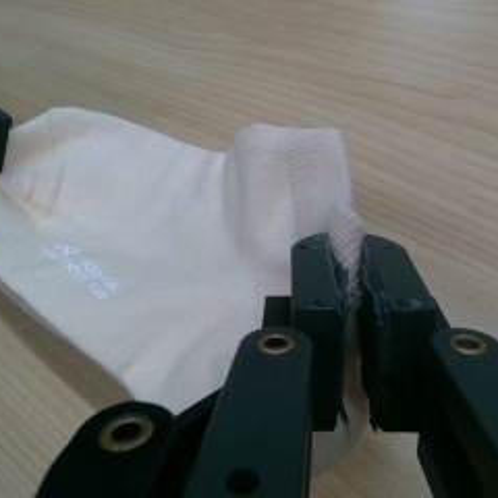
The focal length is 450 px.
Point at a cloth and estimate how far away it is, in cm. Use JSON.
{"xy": [129, 229], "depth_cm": 16.3}
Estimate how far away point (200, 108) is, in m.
0.236
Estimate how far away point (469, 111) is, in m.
0.207
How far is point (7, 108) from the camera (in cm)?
26.2
